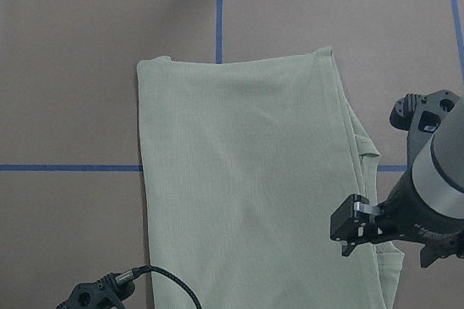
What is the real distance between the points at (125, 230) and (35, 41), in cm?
37.8
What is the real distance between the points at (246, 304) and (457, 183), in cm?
41.1
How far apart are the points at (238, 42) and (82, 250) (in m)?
0.431
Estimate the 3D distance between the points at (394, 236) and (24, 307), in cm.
51.5
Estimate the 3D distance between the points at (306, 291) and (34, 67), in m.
0.571
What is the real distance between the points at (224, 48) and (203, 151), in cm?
20.3
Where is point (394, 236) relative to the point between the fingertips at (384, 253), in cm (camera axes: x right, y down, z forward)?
-1.3, -1.9, -8.6
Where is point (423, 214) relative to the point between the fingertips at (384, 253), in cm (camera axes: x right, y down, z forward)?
-0.7, -3.9, -15.9
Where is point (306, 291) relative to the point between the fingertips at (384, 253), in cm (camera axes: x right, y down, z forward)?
-7.2, 5.7, 14.7
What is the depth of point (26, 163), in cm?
89.8
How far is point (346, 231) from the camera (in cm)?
60.8
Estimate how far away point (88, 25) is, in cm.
98.7
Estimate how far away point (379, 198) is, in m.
0.885
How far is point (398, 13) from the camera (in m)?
1.010
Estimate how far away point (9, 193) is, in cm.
88.6
